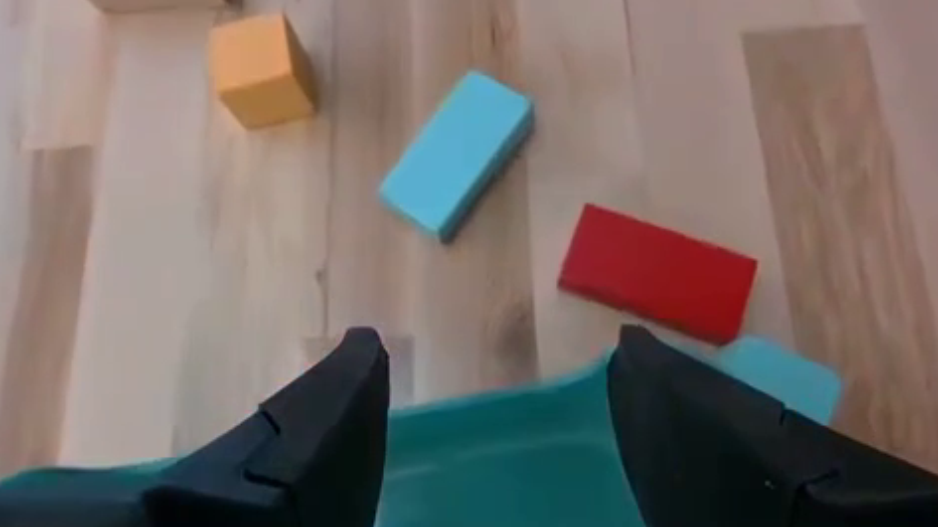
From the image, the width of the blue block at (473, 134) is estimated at 31 millimeters.
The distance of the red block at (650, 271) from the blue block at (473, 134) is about 78 millimeters.
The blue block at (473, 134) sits 234 millimeters from the camera.
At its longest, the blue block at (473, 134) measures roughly 61 millimeters.
